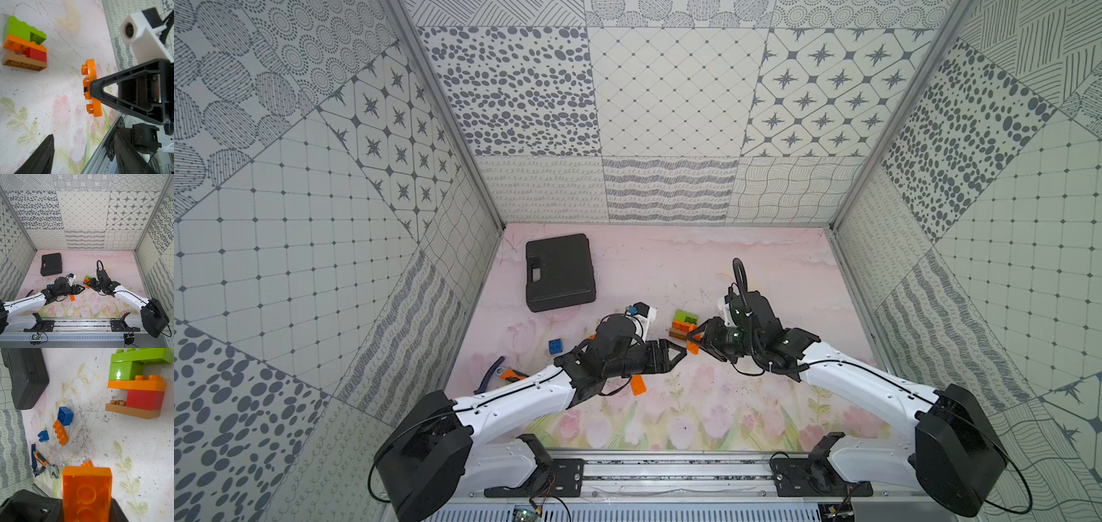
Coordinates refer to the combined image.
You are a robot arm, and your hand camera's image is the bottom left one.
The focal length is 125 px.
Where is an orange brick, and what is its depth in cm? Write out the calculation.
Position in the image: (86, 493)
Endpoints: (62, 504), (110, 504)
Size in the image = 110 - 62 = 48 px
True size ≈ 3.2 cm
Depth = focal length · true size / size in the image = 125 · 3.2 / 48 = 8.3 cm
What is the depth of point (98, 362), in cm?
21.8
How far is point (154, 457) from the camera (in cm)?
17.2
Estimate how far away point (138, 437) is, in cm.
18.5
